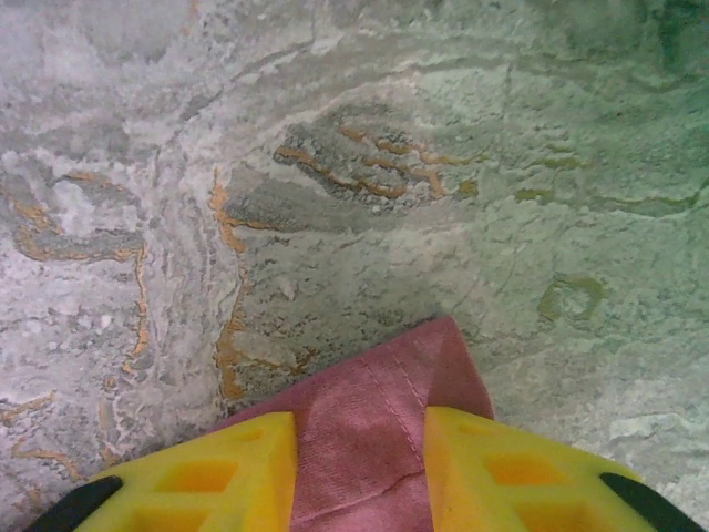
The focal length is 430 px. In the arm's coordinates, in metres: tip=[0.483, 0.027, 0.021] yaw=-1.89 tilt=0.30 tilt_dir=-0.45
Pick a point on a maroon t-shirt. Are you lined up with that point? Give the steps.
Maroon t-shirt: at (388, 388)
Where the gripper would land: (360, 430)
Error right in the picture ≈ 0.005 m
Error up in the picture ≈ 0.009 m
Picture right, in the arm's axes = (cos(yaw), sin(yaw)) = (cos(-1.89), sin(-1.89)) = (-0.314, -0.949)
Picture up, in the arm's axes = (-sin(yaw), cos(yaw)) = (0.949, -0.314)
Move = error right * picture right + error up * picture up = 0.005 * (-0.314, -0.949) + 0.009 * (0.949, -0.314) = (0.007, -0.008) m
New position = tip + move = (0.483, 0.027) + (0.007, -0.008) = (0.490, 0.019) m
Length of the move = sqrt(0.007^2 + (-0.008)^2) = 0.011 m
Lined up (within 0.02 m)? 0.011 < 0.02, so yes
